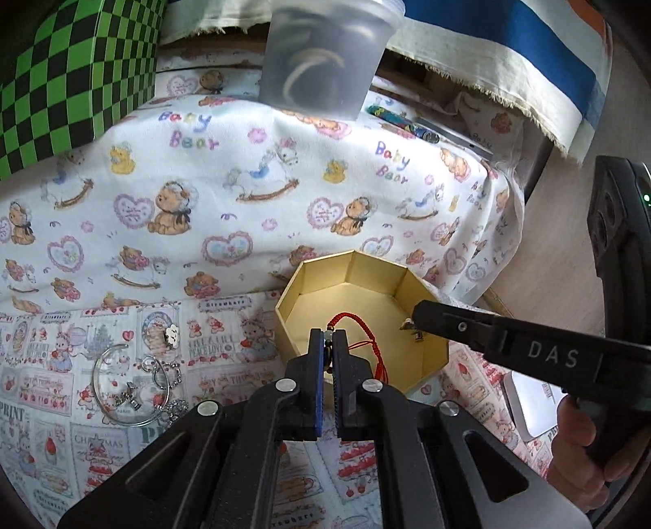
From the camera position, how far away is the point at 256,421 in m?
0.061

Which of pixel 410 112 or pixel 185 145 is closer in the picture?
pixel 185 145

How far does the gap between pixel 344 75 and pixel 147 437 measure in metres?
0.257

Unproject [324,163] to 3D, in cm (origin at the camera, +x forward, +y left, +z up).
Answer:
(14.5, 0.0, 6.7)

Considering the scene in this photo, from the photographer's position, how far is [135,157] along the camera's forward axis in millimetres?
94

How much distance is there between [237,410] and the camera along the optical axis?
67mm

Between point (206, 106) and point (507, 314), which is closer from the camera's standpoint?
point (206, 106)

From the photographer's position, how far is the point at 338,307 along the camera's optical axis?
0.690ft

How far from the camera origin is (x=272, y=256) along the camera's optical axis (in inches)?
7.37

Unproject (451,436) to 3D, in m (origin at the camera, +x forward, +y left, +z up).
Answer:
(0.052, -0.036, -0.047)

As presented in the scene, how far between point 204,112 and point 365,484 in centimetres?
23.5

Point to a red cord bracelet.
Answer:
(358, 326)

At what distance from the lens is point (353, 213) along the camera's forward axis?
187 mm

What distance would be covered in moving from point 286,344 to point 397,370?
8.8 centimetres

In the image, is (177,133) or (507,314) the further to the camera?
(507,314)

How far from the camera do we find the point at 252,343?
173 millimetres

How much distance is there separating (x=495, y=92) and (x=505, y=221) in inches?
8.06

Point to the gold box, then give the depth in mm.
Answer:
(401,281), 213 mm

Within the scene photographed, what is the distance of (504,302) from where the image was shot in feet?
0.979
